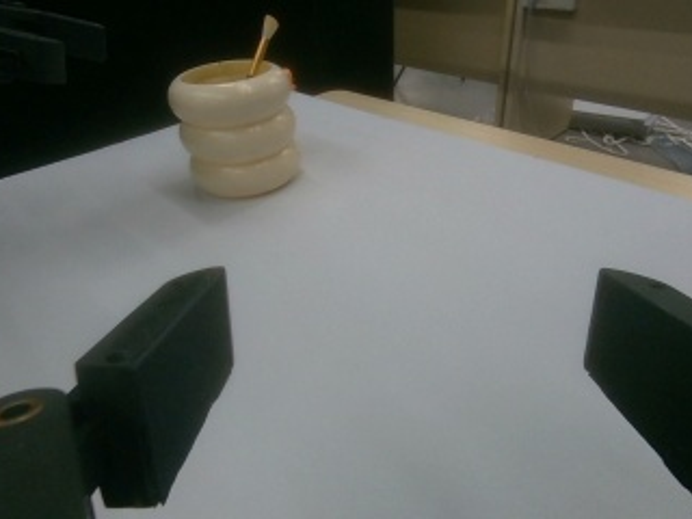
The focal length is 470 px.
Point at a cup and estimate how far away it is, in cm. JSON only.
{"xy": [230, 107], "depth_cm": 36.7}
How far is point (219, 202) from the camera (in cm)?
41.5
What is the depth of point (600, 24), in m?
1.42
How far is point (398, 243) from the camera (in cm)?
35.1
